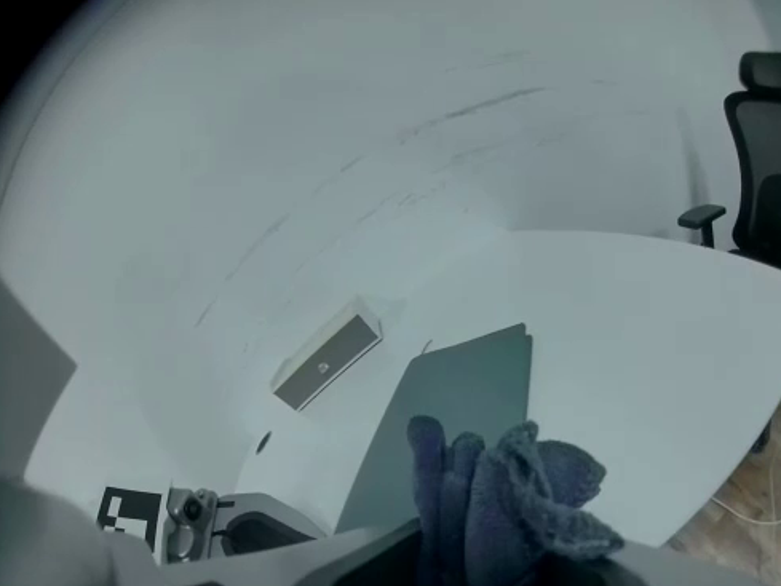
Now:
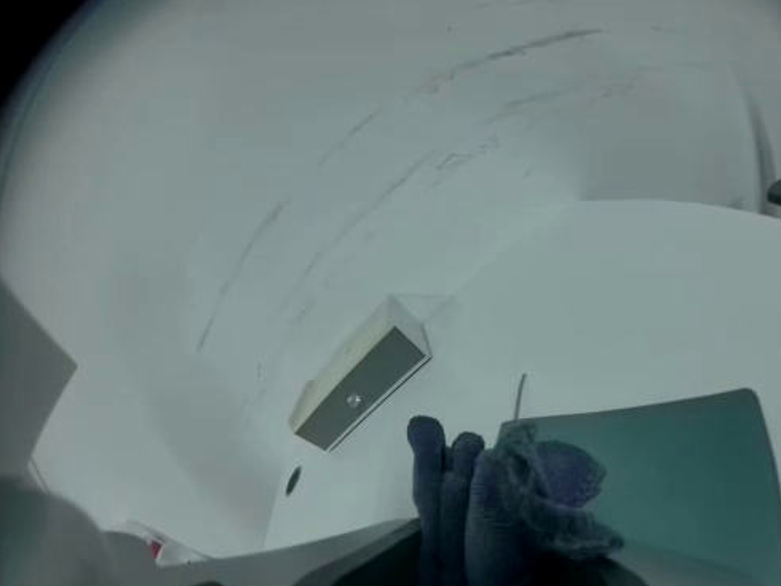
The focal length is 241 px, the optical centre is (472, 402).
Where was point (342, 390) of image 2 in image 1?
[314, 360]
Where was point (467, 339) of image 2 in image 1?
[406, 325]
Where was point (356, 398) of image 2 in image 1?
[325, 365]
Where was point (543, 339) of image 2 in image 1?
[448, 321]
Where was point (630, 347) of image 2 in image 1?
[487, 319]
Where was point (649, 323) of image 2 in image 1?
[502, 306]
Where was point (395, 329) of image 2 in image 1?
[357, 316]
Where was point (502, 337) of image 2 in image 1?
[426, 322]
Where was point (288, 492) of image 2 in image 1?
[258, 451]
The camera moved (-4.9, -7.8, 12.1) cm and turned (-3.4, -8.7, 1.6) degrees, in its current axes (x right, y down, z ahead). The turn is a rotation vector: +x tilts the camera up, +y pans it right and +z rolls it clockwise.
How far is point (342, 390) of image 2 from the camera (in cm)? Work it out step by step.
Same point in image 1: (314, 360)
Lens distortion: too large to triangulate
Depth ≈ 30.1 cm
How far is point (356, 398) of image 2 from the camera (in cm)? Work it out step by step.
Same point in image 1: (325, 365)
Lens distortion: too large to triangulate
Depth ≈ 31.3 cm
